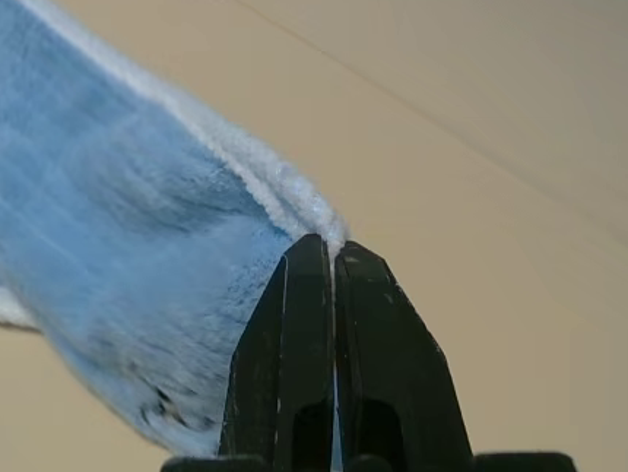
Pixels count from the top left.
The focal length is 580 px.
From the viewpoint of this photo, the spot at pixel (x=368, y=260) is 0.115 meters away.
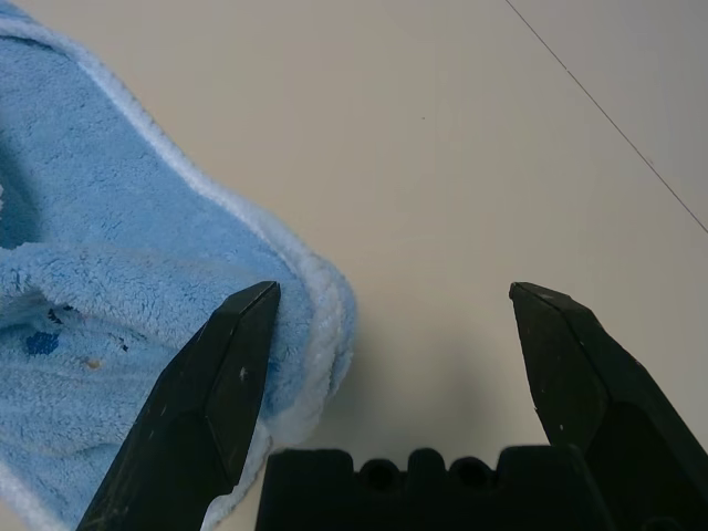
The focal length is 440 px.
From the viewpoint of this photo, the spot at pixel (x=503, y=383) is 0.219 meters away.
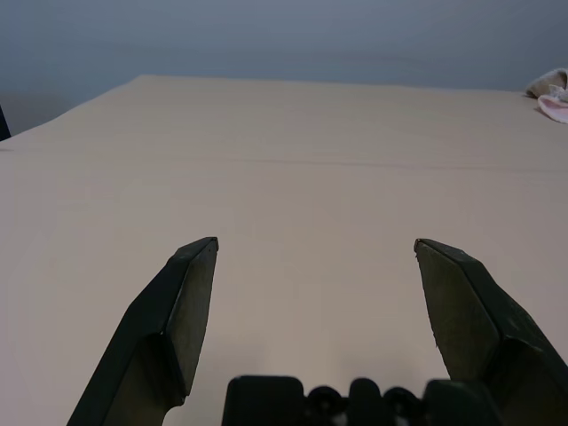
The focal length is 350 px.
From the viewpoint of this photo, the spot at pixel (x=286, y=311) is 0.220 meters away.
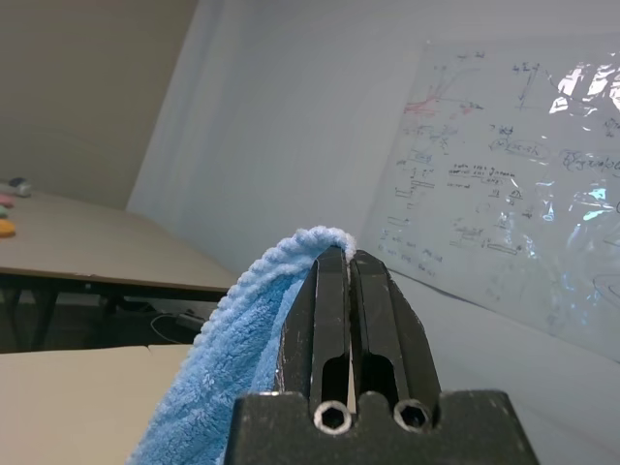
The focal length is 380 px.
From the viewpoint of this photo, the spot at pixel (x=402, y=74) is 1.624 meters away.
